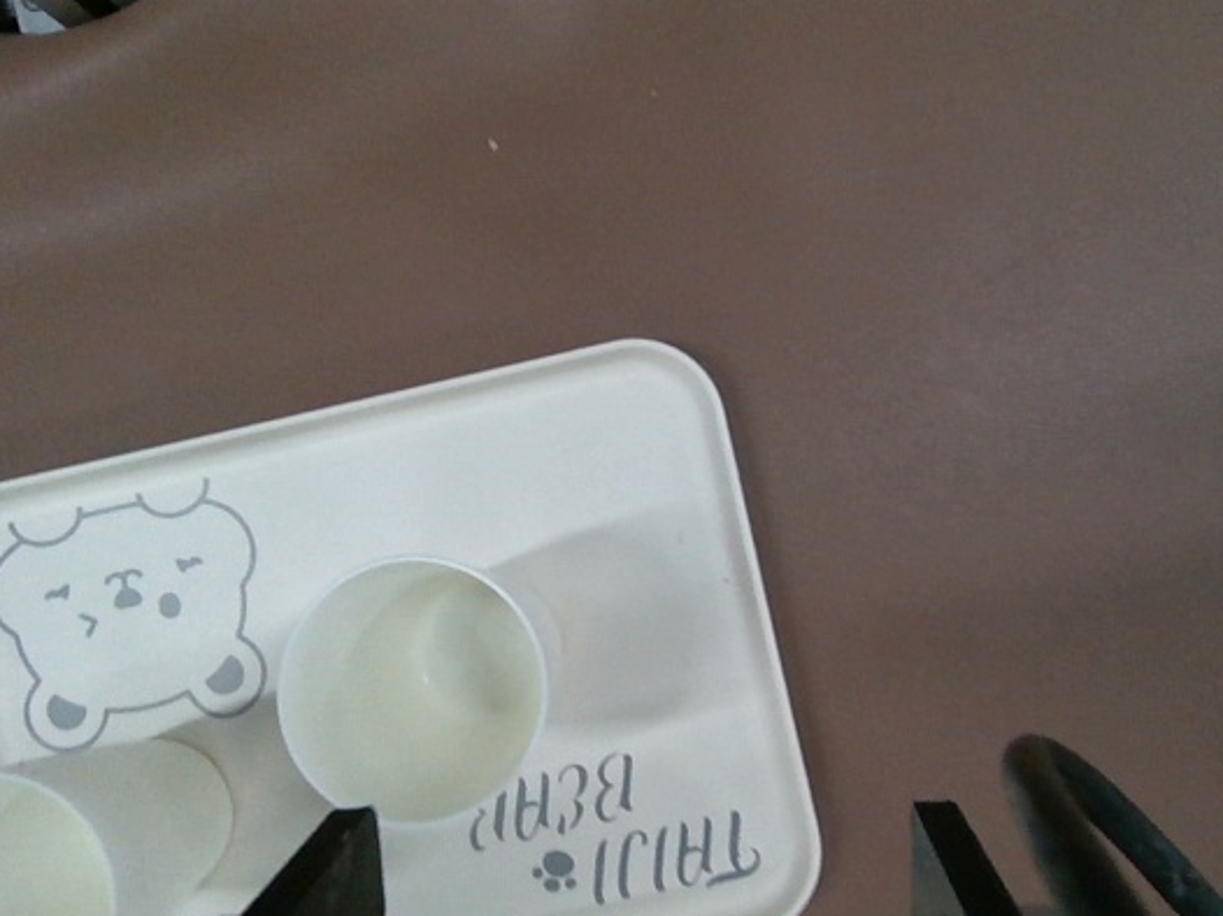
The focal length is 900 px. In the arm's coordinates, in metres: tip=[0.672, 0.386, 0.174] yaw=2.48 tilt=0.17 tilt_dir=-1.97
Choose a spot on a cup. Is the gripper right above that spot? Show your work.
Cup: pixel (415, 670)
Where the gripper would land: (690, 674)
Offset right in the picture ≈ -0.101 m
Offset up in the picture ≈ 0.003 m
Picture right, in the arm's axes = (cos(yaw), sin(yaw)) = (cos(2.48), sin(2.48)) = (-0.789, 0.614)
Picture up, in the arm's axes = (-sin(yaw), cos(yaw)) = (-0.614, -0.789)
Move = offset right × picture right + offset up × picture up = -0.101 × (-0.789, 0.614) + 0.003 × (-0.614, -0.789) = (0.078, -0.064) m
New position = tip + move = (0.672, 0.386) + (0.078, -0.064) = (0.750, 0.322) m
Distance to move = √(0.078² + (-0.064)²) = 0.101 m
Lined up (within 0.02 m)? 0.101 ≥ 0.02, so no
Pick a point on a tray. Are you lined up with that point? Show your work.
Tray: pixel (654, 833)
Where the gripper would land: (690, 674)
Offset right in the picture ≈ -0.014 m
Offset up in the picture ≈ -0.057 m
Picture right, in the arm's axes = (cos(yaw), sin(yaw)) = (cos(2.48), sin(2.48)) = (-0.789, 0.614)
Picture up, in the arm's axes = (-sin(yaw), cos(yaw)) = (-0.614, -0.789)
Move = offset right × picture right + offset up × picture up = -0.014 × (-0.789, 0.614) + (-0.057) × (-0.614, -0.789) = (0.046, 0.036) m
New position = tip + move = (0.672, 0.386) + (0.046, 0.036) = (0.718, 0.422) m
Distance to move = √(0.046² + 0.036²) = 0.058 m
Lined up (within 0.02 m)? 0.058 ≥ 0.02, so no
